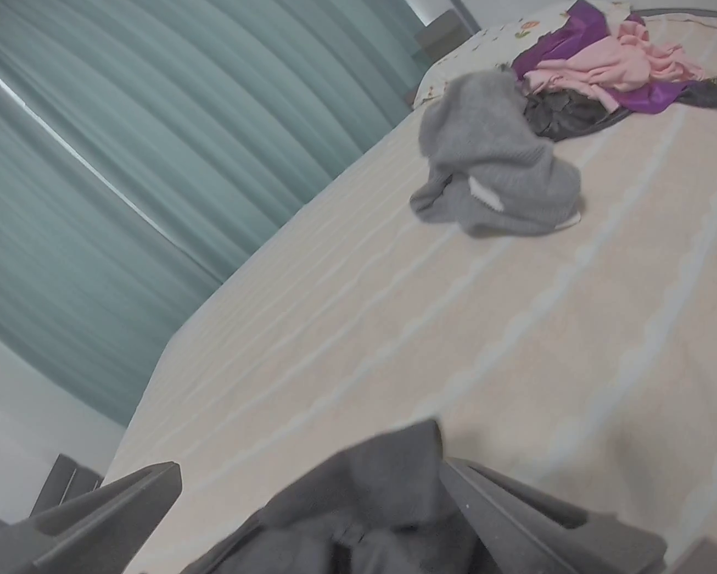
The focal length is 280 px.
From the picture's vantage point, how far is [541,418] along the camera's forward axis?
0.458 feet

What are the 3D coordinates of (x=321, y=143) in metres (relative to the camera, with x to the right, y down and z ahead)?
(-0.158, -0.695, 1.309)

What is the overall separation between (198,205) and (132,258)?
1.609 ft

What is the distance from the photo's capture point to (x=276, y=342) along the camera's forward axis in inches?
15.87

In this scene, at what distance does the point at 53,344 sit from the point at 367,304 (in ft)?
7.507

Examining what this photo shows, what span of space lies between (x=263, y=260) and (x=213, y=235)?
64.1 centimetres

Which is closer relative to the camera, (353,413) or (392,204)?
(353,413)

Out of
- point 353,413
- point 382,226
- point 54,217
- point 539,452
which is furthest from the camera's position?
point 54,217

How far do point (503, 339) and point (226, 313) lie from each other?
707 millimetres

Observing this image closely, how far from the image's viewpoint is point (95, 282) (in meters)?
1.212

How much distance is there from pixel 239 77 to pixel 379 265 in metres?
1.292

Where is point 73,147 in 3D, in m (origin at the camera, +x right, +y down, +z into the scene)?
(-1.361, -0.774, 0.919)

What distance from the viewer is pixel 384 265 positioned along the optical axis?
0.367m

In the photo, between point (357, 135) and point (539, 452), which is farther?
point (357, 135)

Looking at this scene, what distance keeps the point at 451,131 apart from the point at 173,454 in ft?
1.942

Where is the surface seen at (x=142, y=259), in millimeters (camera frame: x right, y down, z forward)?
(-1145, -182, 1260)

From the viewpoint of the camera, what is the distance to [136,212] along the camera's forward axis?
1.160 meters

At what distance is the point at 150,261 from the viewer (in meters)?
1.278

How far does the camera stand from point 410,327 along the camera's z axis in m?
0.258

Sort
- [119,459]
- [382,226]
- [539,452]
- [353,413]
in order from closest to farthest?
[539,452], [353,413], [382,226], [119,459]

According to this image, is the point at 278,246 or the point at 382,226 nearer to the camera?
the point at 382,226

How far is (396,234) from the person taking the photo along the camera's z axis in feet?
1.336

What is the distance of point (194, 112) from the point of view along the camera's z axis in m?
1.081
